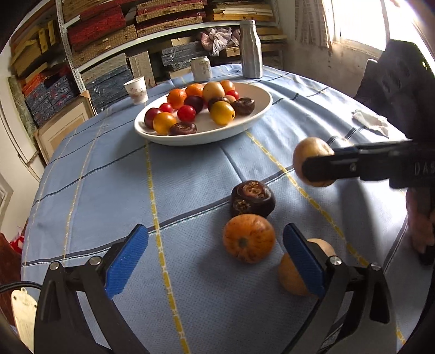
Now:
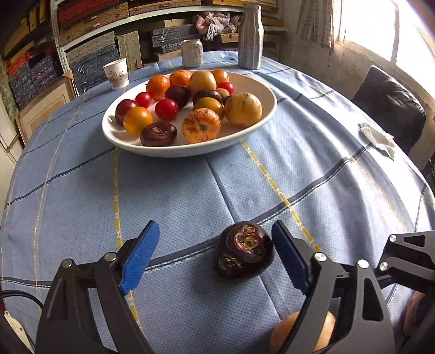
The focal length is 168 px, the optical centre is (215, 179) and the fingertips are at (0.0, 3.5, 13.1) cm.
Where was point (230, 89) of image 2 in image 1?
[236, 95]
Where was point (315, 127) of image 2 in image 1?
[308, 117]
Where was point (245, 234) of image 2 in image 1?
[251, 186]
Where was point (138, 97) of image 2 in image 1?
[161, 106]
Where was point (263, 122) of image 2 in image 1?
[260, 114]
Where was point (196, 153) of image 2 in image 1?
[213, 140]
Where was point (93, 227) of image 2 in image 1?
[130, 200]
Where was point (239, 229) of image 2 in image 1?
[246, 183]
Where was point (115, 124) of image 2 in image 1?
[145, 127]
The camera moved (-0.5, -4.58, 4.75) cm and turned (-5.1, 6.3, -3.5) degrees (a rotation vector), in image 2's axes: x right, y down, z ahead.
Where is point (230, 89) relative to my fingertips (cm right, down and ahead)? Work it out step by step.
In image 1: (236, 95)
Lens distortion: significant, but it mostly cancels in the depth
Without the rotation = (236, 95) rotated by (5.1, -6.3, 3.5) degrees = (224, 77)
Shift in y = 77 − 89 = -12 px
Pixels from centre = 77 − 179 = -102 px
Depth = (focal length × move down − pixels from centre × move ahead) / shift = (168 × (-4.58) − (-102) × 4.75) / (-12) = (-769.44 − (-484.5)) / (-12) = -284.94 / (-12) = 23.7 cm
Right of the camera ≈ 2.5 cm
Down from the camera ≈ -14.2 cm
Offset = (right, down, depth) − fingertips = (2.5, -14.2, 23.7) − (0.0, 3.5, 13.1) = (2.5, -17.7, 10.6) cm
Between the fingers? no
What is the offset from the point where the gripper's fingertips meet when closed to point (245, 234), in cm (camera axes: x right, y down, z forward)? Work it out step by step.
In image 1: (251, 186)
Lens distortion: small
Without the rotation = (251, 186) rotated by (5.1, -6.3, 3.5) degrees = (232, 173)
Shift in y = 173 − 234 = -61 px
Pixels from centre = 173 − 179 = -6 px
Depth = (focal length × move down − pixels from centre × move ahead) / shift = (168 × (-4.58) − (-6) × 4.75) / (-61) = (-769.44 − (-28.5)) / (-61) = -740.94 / (-61) = 12.1 cm
Right of the camera ≈ 2.3 cm
Down from the camera ≈ 4.1 cm
Offset = (right, down, depth) − fingertips = (2.3, 4.1, 12.1) − (0.0, 3.5, 13.1) = (2.3, 0.6, -1.0) cm
Between the fingers? maybe
